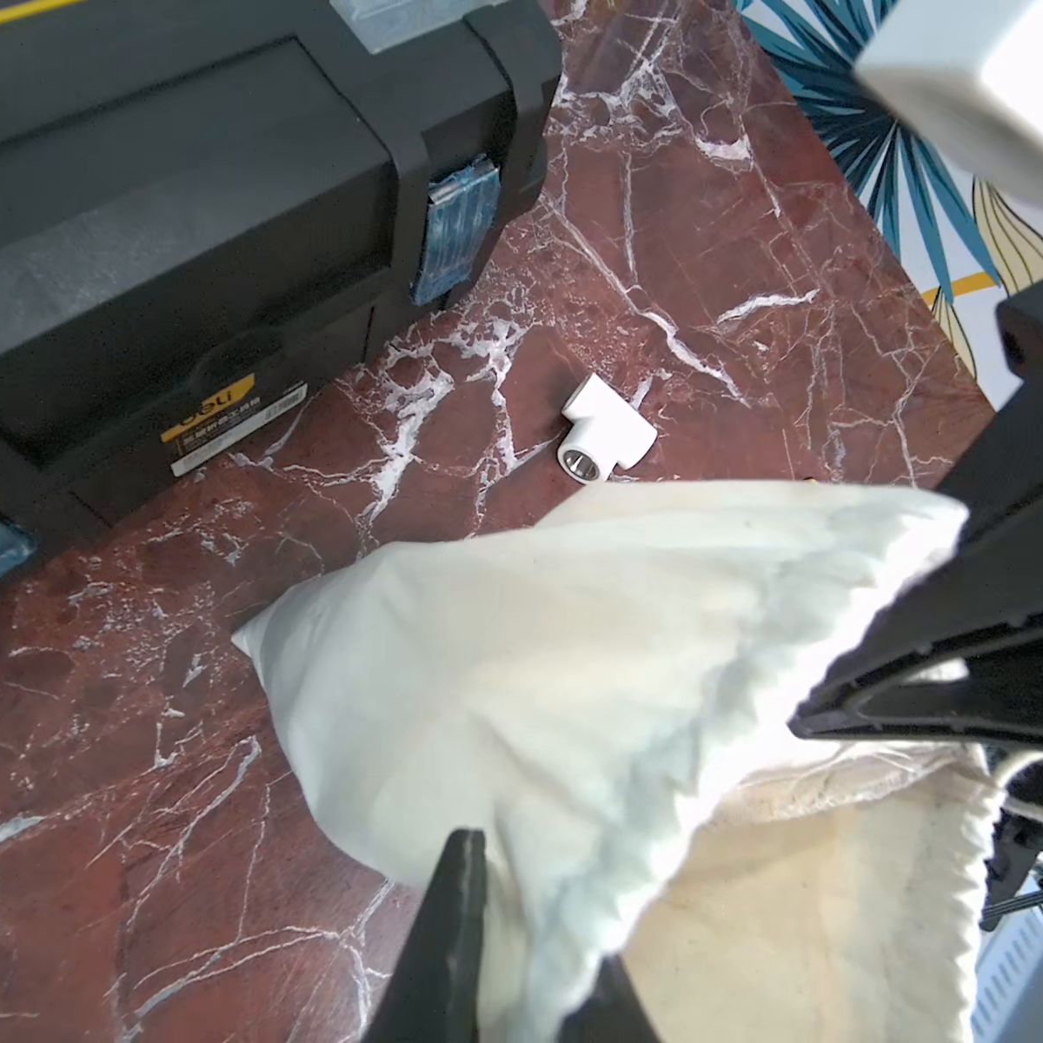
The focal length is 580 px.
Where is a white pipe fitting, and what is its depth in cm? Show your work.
Position in the image: (613, 436)
Edges: (566, 471), (628, 402)
Size in the image = sqrt((628 - 566)**2 + (471 - 402)**2) = 93 px
Actual size ~ 6.1 cm
Distance = focal length * actual size / size in the image = 580 * 6.1 / 93 = 38.0 cm
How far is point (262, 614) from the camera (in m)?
0.32
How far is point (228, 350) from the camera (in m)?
0.25
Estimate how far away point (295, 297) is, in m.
0.26
